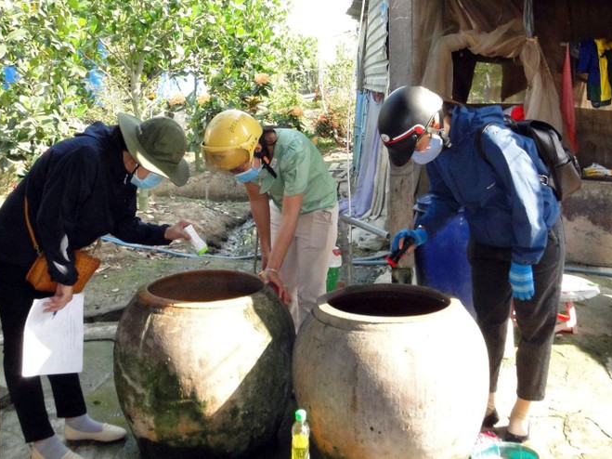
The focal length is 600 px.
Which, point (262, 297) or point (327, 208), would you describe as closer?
point (262, 297)

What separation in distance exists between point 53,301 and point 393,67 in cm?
247

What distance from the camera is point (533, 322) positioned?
2909mm

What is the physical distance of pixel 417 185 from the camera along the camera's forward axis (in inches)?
254

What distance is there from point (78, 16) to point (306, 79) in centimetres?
1814

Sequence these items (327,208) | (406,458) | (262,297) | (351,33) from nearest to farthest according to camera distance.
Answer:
(406,458)
(262,297)
(327,208)
(351,33)

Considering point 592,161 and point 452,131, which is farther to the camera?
point 592,161

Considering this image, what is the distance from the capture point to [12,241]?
8.83 ft

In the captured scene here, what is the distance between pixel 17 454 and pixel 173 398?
106cm

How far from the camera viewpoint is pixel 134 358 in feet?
8.96

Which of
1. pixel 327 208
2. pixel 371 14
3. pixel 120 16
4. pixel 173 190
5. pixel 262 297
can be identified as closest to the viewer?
pixel 262 297

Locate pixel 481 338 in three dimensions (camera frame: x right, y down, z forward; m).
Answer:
(0.77, 0.48, 2.68)

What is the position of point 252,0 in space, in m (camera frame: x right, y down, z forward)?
(-0.82, -3.48, 9.09)

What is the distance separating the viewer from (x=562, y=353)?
14.2ft

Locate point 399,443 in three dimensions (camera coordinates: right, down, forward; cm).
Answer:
(38, 86, 242)

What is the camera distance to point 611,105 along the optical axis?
8.12 meters

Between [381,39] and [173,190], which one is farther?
[173,190]

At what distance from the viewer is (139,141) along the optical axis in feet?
9.07

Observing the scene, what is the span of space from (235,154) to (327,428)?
1.48 m

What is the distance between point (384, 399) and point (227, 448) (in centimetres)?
87

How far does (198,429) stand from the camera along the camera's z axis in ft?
8.91

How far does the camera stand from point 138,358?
2715 millimetres

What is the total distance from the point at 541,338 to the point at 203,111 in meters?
7.38
